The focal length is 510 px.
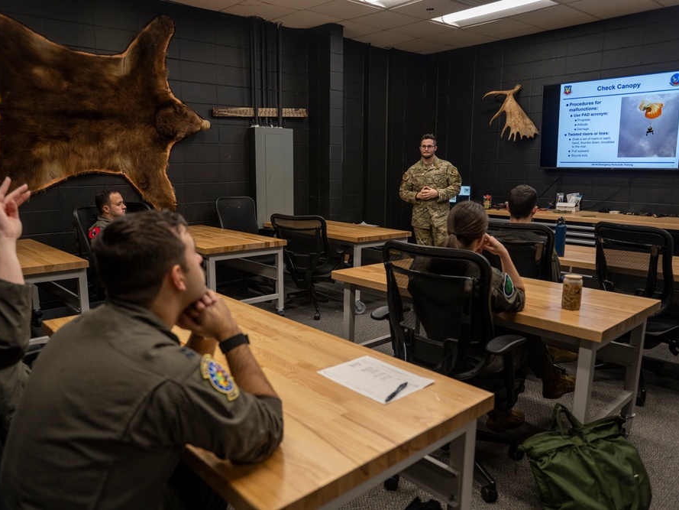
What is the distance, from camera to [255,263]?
4656mm

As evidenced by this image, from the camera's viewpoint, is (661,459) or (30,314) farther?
(661,459)

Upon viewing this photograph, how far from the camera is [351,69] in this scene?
254 inches

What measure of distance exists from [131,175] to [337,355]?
403 cm

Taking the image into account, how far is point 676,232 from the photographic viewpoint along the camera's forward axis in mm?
4858

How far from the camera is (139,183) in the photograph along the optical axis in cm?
499

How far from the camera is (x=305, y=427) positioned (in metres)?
1.19

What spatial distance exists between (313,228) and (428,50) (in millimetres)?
3906

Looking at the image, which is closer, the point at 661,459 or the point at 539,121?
the point at 661,459

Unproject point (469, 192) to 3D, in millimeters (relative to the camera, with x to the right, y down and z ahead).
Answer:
(1684, -814, 6733)

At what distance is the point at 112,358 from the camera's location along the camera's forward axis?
3.11ft

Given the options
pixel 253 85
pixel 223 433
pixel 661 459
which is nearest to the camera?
pixel 223 433

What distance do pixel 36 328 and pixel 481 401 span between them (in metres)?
2.82

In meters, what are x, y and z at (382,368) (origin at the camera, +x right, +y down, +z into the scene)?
(0.13, 0.33, 1.52)

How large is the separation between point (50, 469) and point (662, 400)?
10.6ft

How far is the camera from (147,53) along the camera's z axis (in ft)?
16.0

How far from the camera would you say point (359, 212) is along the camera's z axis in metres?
6.77

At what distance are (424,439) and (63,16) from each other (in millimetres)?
4808

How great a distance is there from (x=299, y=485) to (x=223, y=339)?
353 mm

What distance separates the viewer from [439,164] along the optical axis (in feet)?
18.4

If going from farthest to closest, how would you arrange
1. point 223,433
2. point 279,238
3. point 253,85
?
point 253,85, point 279,238, point 223,433

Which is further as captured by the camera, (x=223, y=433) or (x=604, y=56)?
(x=604, y=56)

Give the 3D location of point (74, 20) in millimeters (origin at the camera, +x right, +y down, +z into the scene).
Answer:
(-2328, -2059, 4452)
